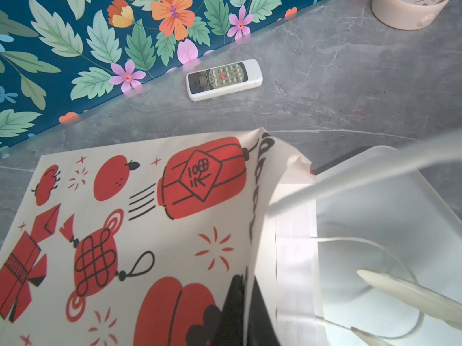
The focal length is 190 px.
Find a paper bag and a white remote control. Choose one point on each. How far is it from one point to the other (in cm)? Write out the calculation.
Paper bag: at (126, 261), depth ≈ 14.7 cm
White remote control: at (214, 82), depth ≈ 33.7 cm
Gap in the image plane ≈ 21.6 cm
Depth gap = 33.7 - 14.7 = 19.0 cm
Distance = √(gap in the image plane² + depth gap²) = √(21.6² + 19.0²) = 28.8 cm
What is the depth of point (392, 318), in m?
0.22
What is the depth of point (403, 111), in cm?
31.7
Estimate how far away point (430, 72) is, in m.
0.34
